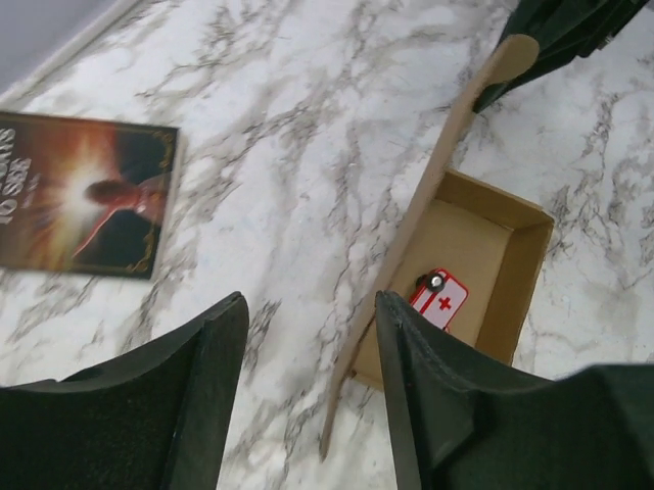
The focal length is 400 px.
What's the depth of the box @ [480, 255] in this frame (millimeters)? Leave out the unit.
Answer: 358
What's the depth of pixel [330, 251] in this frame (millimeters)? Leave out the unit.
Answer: 363
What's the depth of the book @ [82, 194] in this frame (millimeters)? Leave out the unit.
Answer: 356
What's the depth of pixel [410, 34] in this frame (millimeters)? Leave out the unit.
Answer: 455
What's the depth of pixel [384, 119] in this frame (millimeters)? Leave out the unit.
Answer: 414
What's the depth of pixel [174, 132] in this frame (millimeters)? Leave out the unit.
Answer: 372
